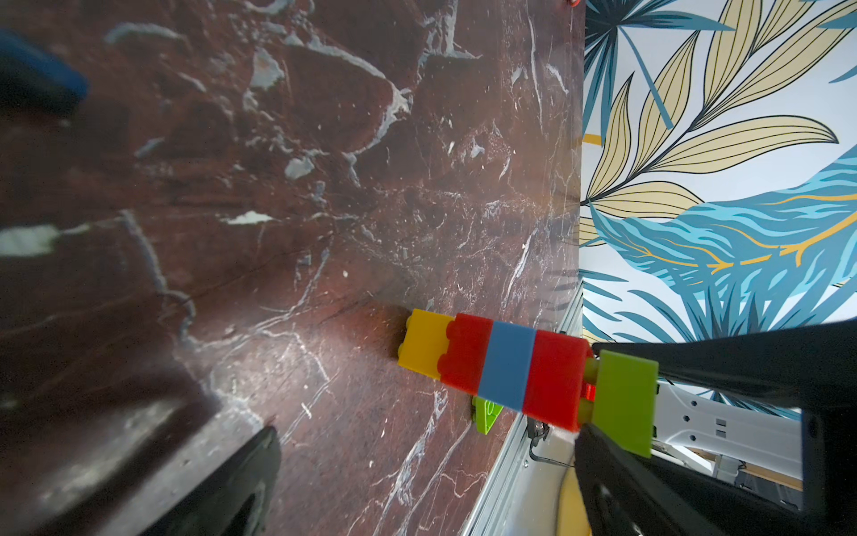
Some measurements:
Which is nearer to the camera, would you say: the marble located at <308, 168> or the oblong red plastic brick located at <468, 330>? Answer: The marble
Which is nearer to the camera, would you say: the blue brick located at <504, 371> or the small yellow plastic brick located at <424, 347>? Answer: The blue brick
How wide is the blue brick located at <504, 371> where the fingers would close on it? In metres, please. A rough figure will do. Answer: 0.02 meters
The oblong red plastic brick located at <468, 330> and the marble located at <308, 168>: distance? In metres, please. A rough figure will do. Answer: 0.10 meters
